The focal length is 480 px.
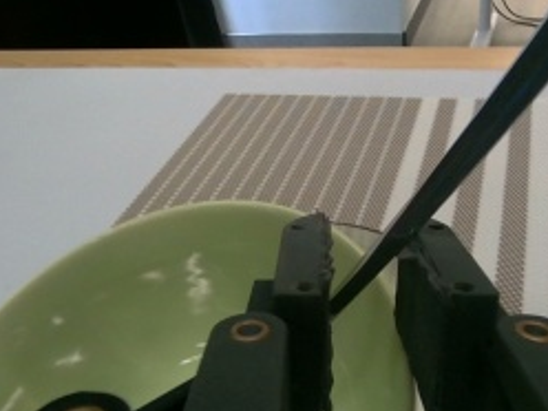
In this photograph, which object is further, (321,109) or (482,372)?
(321,109)

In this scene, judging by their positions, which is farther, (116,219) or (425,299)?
(116,219)

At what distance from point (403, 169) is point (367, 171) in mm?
20

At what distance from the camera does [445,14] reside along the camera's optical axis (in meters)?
1.910

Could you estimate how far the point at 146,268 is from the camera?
0.165 metres

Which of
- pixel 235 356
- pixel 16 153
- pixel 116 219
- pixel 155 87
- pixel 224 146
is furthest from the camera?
pixel 155 87

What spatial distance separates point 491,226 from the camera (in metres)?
0.218

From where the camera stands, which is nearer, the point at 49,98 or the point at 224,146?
the point at 224,146

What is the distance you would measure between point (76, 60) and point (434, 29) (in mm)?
1625

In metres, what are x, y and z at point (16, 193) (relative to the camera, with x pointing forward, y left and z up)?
(0.336, 0.170, 0.008)

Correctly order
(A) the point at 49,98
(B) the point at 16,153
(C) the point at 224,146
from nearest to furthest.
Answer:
1. (C) the point at 224,146
2. (B) the point at 16,153
3. (A) the point at 49,98

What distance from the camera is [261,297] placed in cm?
8.7

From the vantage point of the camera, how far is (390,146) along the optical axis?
0.282 meters

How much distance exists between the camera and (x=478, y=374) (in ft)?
0.238

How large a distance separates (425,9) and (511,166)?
1955 millimetres

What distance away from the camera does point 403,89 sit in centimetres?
32.9

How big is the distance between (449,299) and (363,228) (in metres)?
0.153

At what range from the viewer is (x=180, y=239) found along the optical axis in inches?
6.40

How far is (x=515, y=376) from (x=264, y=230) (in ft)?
0.330

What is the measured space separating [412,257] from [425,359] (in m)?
0.018

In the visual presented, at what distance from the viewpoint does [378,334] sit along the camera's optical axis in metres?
0.102

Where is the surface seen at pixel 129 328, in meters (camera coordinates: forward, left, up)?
(0.167, 0.049, -0.042)

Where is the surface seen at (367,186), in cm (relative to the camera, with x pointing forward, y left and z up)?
(26.0, -5.2, 1.0)
